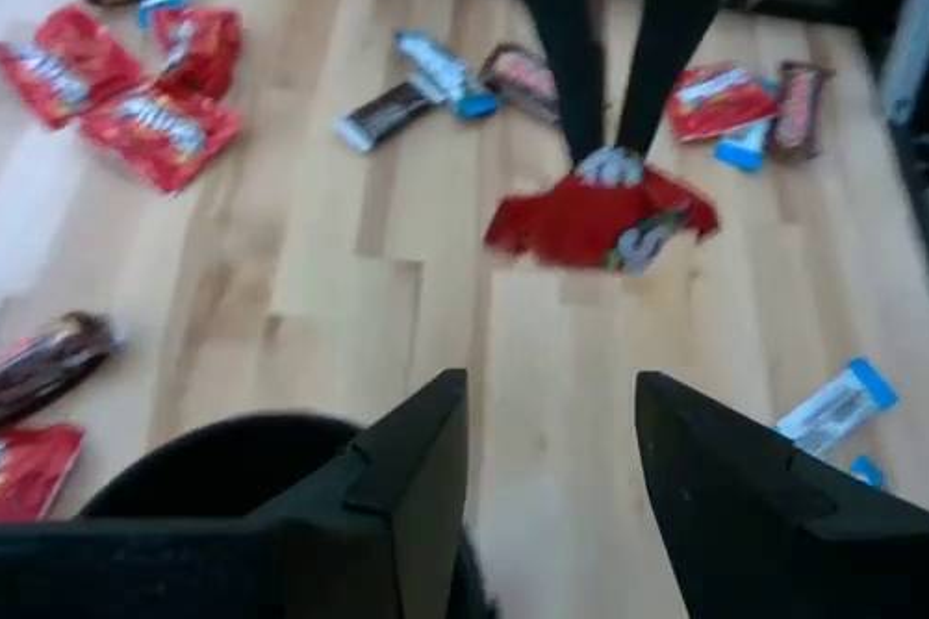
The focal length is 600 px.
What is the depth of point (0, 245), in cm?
35.0
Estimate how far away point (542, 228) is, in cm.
14.7
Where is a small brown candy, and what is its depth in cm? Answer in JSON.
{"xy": [801, 75], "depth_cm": 47.7}
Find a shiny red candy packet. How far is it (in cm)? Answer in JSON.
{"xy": [720, 101], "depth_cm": 45.8}
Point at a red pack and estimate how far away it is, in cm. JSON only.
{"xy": [69, 69], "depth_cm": 39.6}
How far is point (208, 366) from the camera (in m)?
0.336
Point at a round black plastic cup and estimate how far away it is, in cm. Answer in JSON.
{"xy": [275, 445], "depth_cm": 23.2}
